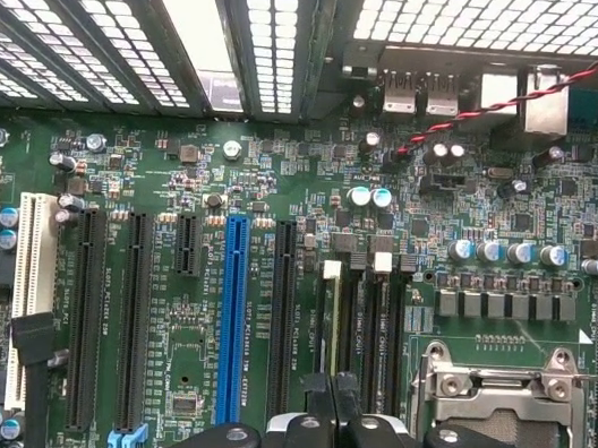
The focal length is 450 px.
The ram near column 332, row 332 lies at roughly 18.2 cm from the camera.
Seen from the camera, of the metal processor socket near column 498, row 394 and the spot at column 541, row 32 the further one is the metal processor socket near column 498, row 394.
With the spot at column 143, row 15 set to zero depth, the spot at column 137, row 188 sits at 8.0 cm.
When the spot at column 336, row 50 and the spot at column 104, row 29 are compared by camera distance, the farther is the spot at column 336, row 50.
Relative to the camera, the spot at column 389, row 67 sits at a depth of 17.8 cm.
The spot at column 317, row 430 lies at roughly 10.5 cm from the camera.
The spot at column 389, row 67 and the metal processor socket near column 498, row 394 are 14.3 cm apart.
